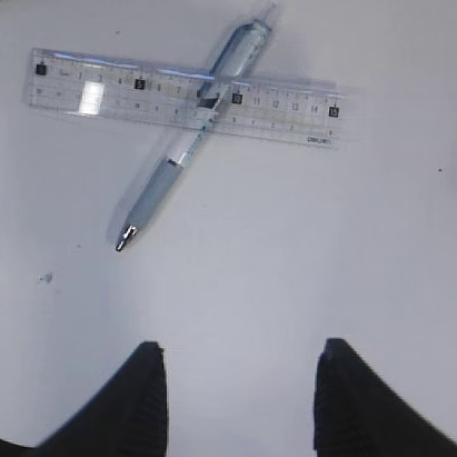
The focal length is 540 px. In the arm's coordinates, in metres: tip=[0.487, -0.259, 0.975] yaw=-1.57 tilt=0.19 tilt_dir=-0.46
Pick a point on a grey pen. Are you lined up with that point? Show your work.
Grey pen: pixel (244, 48)
Spot straight below the gripper: (204, 203)
Error right in the picture ≈ 0.022 m
Error up in the picture ≈ 0.079 m
Picture right, in the arm's axes = (cos(yaw), sin(yaw)) = (cos(-1.57), sin(-1.57)) = (0.001, -1.000)
Picture up, in the arm's axes = (-sin(yaw), cos(yaw)) = (1.000, 0.001)
Move = error right × picture right + error up × picture up = 0.022 × (0.001, -1.000) + 0.079 × (1.000, 0.001) = (0.079, -0.022) m
Goal = tip + move = (0.487, -0.259) + (0.079, -0.022) = (0.566, -0.281) m
Length of the move = √(0.079² + (-0.022)²) = 0.082 m
Lined up (within 0.02 m)? 0.082 ≥ 0.02, so no
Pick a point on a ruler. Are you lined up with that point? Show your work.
Ruler: pixel (70, 83)
Spot straight below the gripper: (204, 203)
Error right in the picture ≈ -0.066 m
Error up in the picture ≈ 0.062 m
Picture right, in the arm's axes = (cos(yaw), sin(yaw)) = (cos(-1.57), sin(-1.57)) = (0.001, -1.000)
Picture up, in the arm's axes = (-sin(yaw), cos(yaw)) = (1.000, 0.001)
Move = error right × picture right + error up × picture up = -0.066 × (0.001, -1.000) + 0.062 × (1.000, 0.001) = (0.062, 0.066) m
Goal = tip + move = (0.487, -0.259) + (0.062, 0.066) = (0.549, -0.193) m
Length of the move = √(0.062² + 0.066²) = 0.091 m
Lined up (within 0.02 m)? 0.091 ≥ 0.02, so no
